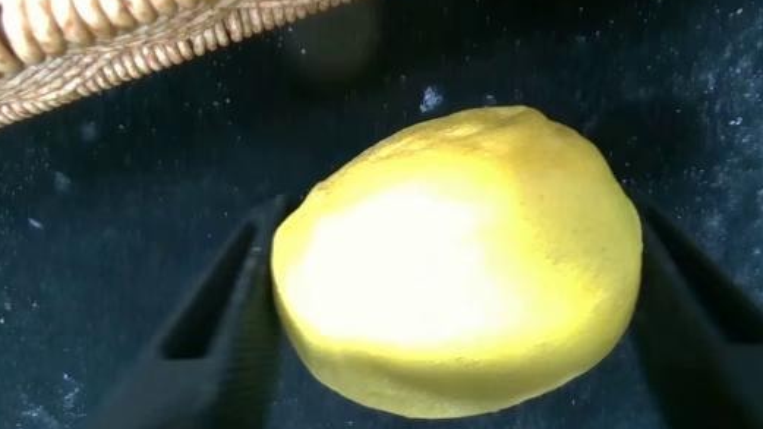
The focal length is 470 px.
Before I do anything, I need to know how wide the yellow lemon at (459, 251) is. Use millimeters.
About 69 mm.

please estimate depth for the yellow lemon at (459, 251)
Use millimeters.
About 76 mm.

